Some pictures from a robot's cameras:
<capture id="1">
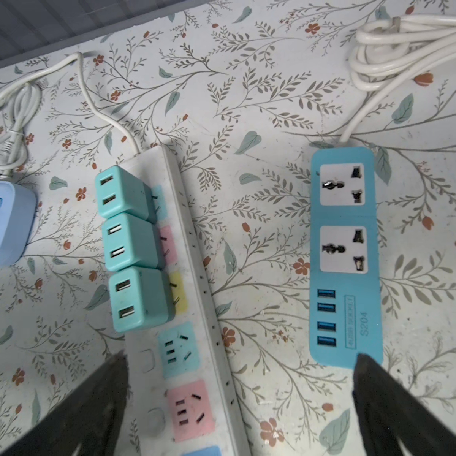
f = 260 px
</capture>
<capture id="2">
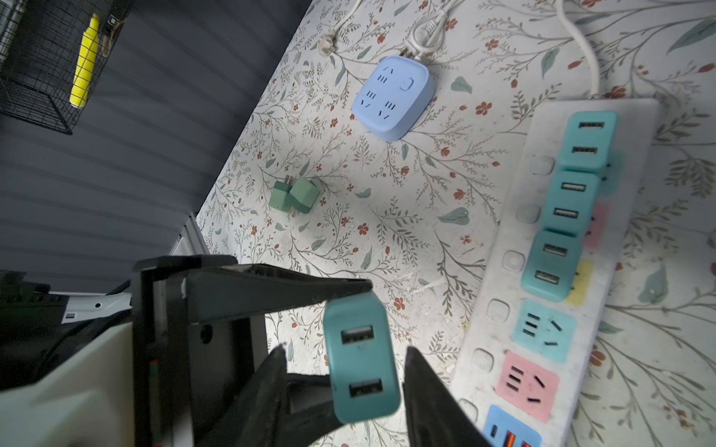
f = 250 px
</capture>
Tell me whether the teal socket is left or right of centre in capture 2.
right

